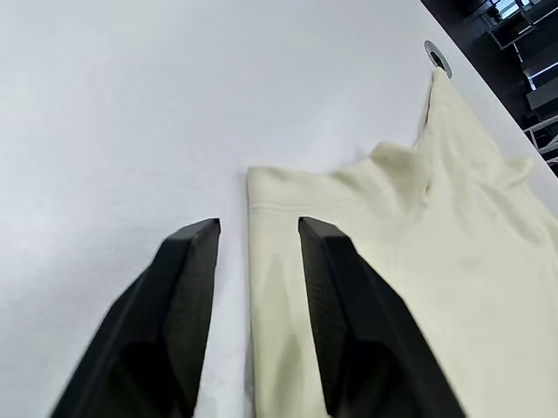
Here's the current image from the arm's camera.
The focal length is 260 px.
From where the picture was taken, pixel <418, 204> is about 0.206 meters away.
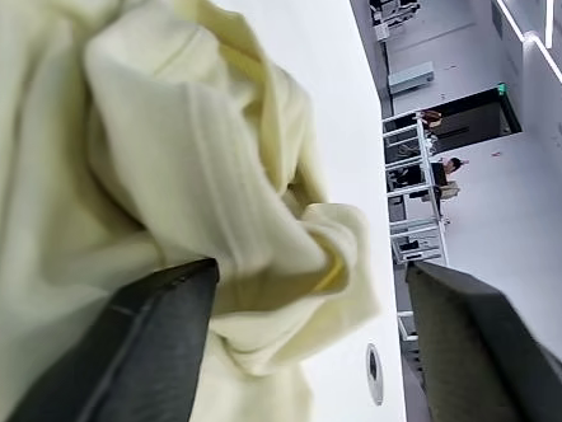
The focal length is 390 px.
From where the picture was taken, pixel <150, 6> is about 0.119 meters away.
